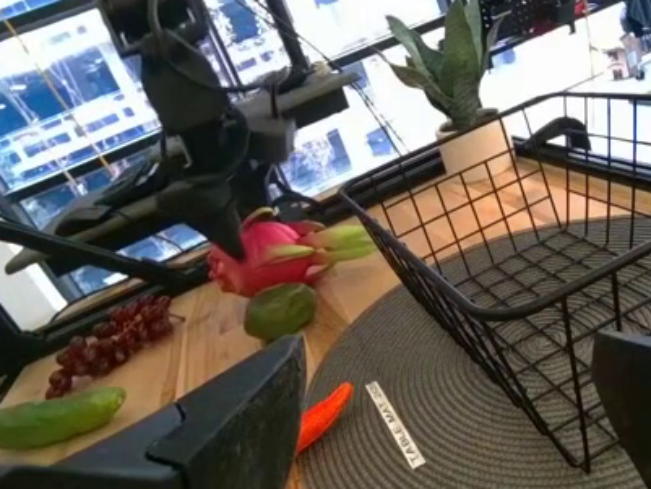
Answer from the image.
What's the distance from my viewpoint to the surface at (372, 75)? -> About 3.480 m from the camera.
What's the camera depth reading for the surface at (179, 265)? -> The camera is 0.790 m from the surface at (179, 265).
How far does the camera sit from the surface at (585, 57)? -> 3.330 m from the camera.
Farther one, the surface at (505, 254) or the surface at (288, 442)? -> The surface at (505, 254), by depth.
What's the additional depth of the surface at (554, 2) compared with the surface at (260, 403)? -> The surface at (554, 2) sits 2.650 m further back.
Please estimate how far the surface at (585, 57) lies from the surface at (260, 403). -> Somewhere around 3.903 m.
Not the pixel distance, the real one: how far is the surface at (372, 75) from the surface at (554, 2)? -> 1.205 m
